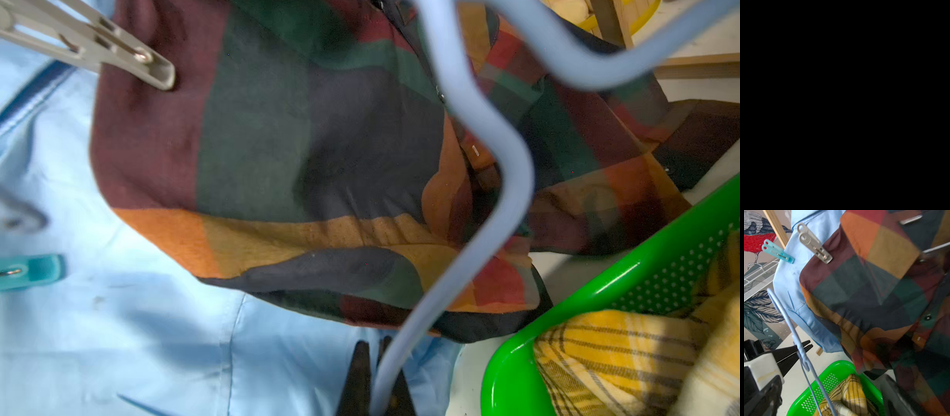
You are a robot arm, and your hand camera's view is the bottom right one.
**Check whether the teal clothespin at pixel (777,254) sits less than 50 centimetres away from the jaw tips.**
yes

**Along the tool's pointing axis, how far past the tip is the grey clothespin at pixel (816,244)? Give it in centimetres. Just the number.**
10.5

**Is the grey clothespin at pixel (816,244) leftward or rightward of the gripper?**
left

